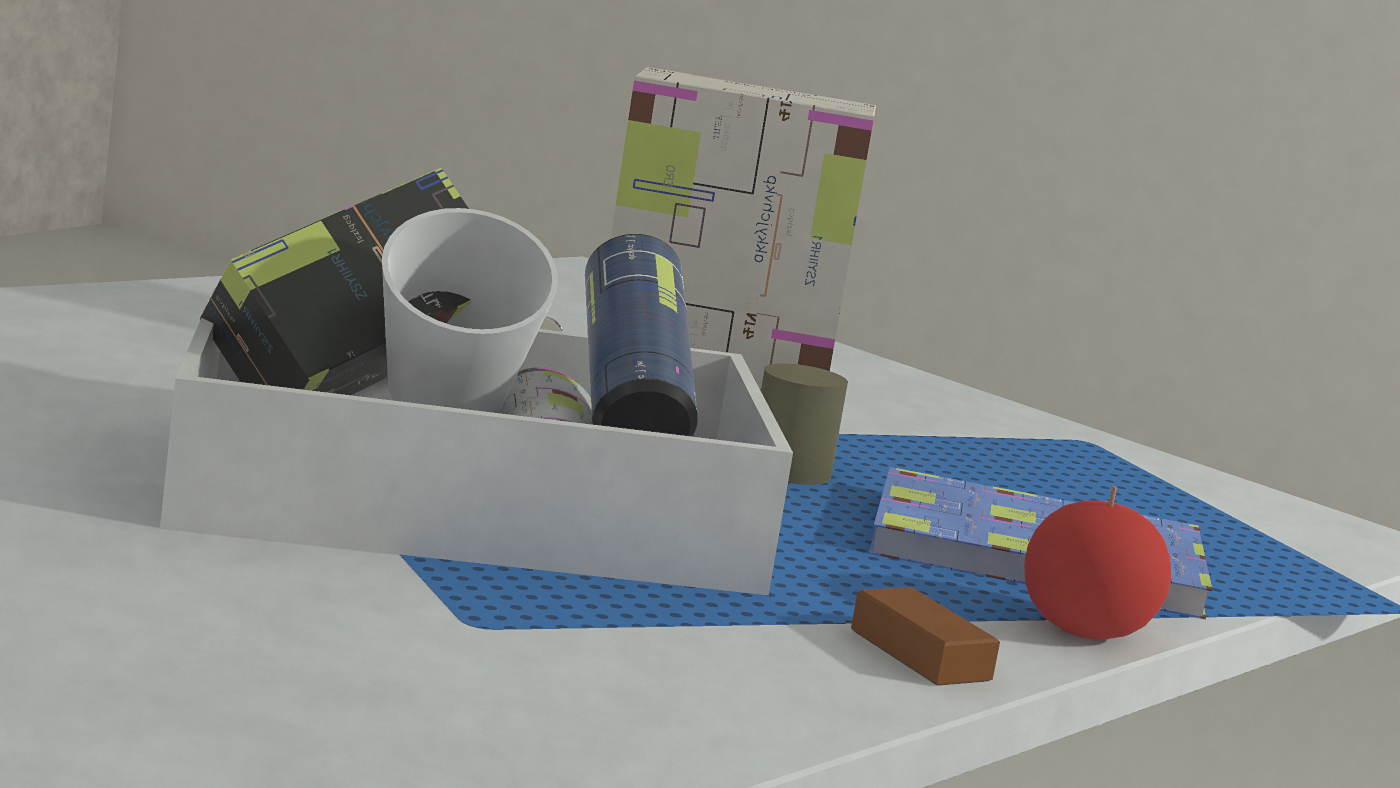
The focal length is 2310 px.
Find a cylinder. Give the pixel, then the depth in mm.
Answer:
(806, 416), 1350 mm

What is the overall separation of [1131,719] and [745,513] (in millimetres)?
2368

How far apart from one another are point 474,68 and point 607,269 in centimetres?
391.9

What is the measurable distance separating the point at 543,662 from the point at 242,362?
0.924 ft

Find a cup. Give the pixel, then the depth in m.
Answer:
[496, 293], 1.204 m

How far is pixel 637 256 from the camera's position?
122.4 cm

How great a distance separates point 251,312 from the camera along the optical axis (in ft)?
3.84

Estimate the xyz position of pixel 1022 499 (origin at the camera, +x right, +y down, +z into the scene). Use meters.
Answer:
(0.187, 0.061, 1.341)

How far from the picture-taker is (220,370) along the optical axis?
50.82 inches

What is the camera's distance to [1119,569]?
3.716ft

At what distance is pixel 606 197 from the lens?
496.3 cm

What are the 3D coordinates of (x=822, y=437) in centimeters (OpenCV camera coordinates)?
(7.2, 2.6, 135.7)

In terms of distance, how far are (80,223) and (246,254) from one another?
14.936ft

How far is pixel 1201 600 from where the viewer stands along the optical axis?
4.032ft

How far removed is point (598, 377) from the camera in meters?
1.16

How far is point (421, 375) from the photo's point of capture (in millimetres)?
1158

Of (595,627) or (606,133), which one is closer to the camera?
(595,627)

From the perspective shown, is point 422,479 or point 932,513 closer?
point 422,479

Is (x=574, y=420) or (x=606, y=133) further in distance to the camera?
(x=606, y=133)
